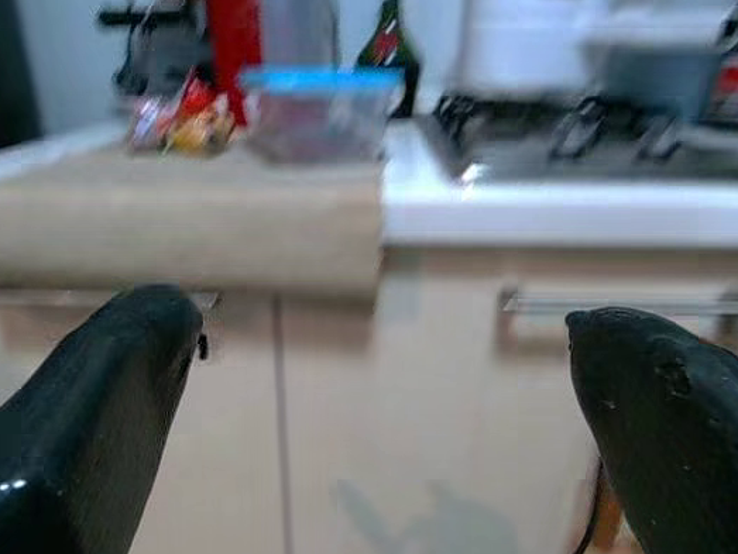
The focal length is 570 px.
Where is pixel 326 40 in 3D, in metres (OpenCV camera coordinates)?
(-0.058, -0.326, 0.776)

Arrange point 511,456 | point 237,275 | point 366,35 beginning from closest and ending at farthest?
1. point 237,275
2. point 511,456
3. point 366,35

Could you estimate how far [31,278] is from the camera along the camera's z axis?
416 millimetres

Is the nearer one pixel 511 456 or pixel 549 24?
pixel 511 456

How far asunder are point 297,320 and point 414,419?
0.459 ft

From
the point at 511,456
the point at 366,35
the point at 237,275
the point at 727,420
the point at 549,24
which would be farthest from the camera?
the point at 366,35

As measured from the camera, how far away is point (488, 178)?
18.03 inches

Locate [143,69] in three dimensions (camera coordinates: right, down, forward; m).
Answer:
(-0.314, -0.288, 0.771)

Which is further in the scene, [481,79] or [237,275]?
[481,79]

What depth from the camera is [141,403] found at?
0.075 m

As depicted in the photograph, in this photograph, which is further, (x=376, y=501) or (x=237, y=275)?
(x=376, y=501)

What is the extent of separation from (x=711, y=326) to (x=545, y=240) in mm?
161

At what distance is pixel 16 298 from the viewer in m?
0.422

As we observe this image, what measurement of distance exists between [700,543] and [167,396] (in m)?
0.074

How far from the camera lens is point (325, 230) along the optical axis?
1.324ft

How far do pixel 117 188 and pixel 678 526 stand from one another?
1.386 feet

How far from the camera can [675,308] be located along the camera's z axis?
0.455 metres

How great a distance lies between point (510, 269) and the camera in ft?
1.454

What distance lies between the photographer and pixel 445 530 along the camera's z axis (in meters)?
0.563

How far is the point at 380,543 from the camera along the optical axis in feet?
1.881

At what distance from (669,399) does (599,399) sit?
0.020 metres

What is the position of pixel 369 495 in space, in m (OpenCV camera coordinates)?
(0.000, 0.209, 0.546)

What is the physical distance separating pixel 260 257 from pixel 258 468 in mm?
233
